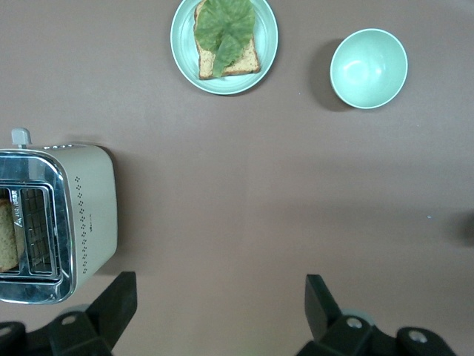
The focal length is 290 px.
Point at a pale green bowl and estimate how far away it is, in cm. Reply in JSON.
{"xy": [369, 63], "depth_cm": 54.3}
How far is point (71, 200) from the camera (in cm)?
44.1
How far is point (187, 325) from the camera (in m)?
0.662
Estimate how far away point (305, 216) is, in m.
0.608
